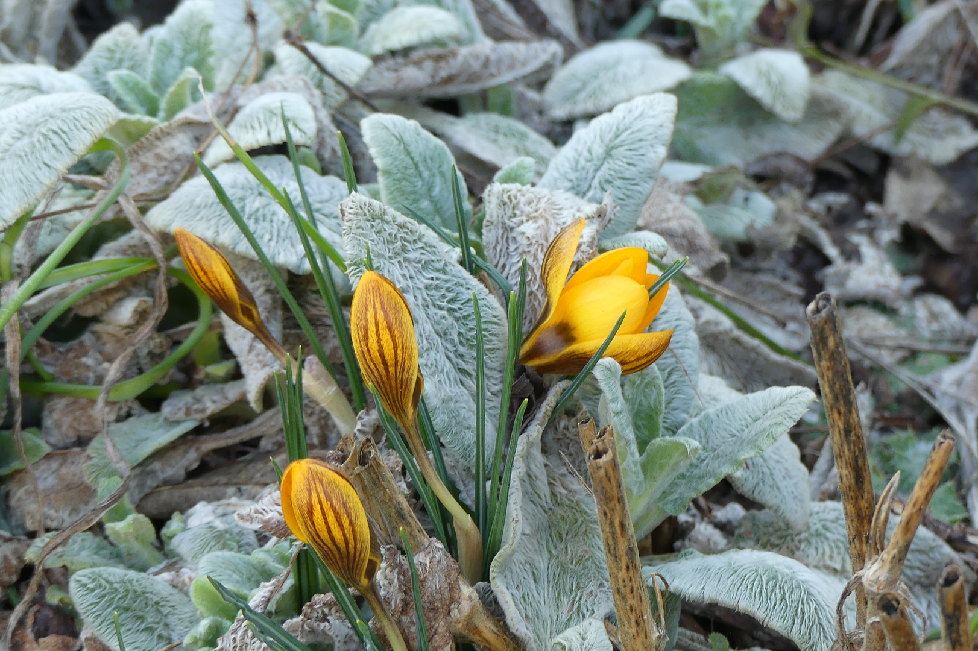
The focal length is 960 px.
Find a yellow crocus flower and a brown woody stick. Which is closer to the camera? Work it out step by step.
Yellow crocus flower: pixel (594, 309), depth ≈ 22.7 cm
Brown woody stick: pixel (843, 429), depth ≈ 19.3 cm
Compare the depths: 19.3 < 22.7
Closer to the camera: brown woody stick
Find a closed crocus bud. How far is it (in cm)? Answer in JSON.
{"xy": [388, 347], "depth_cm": 18.9}
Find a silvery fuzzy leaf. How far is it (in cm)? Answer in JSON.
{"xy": [434, 316], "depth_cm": 24.1}
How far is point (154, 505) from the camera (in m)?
0.30
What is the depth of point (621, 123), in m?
0.30
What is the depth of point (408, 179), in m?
0.29
